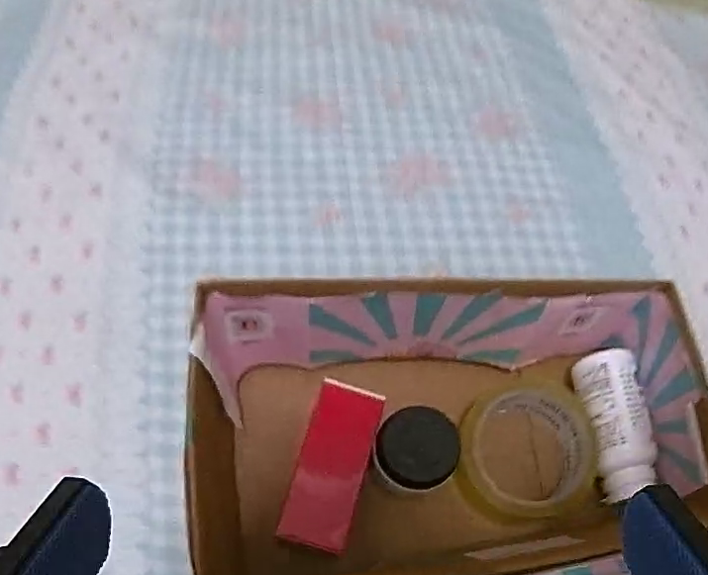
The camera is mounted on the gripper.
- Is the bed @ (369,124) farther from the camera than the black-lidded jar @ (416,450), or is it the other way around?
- the bed
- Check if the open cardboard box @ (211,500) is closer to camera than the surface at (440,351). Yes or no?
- yes
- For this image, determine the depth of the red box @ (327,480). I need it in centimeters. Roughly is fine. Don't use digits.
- thirty-five centimetres
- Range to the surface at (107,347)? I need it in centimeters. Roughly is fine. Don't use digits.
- forty-one centimetres
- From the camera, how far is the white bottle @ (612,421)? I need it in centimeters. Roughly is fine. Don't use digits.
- thirty-eight centimetres
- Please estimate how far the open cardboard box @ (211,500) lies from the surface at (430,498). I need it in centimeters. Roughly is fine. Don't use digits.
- fifteen centimetres
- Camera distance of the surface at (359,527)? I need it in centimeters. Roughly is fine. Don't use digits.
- thirty-seven centimetres
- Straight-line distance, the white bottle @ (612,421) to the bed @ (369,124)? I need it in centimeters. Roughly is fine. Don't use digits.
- thirty-three centimetres
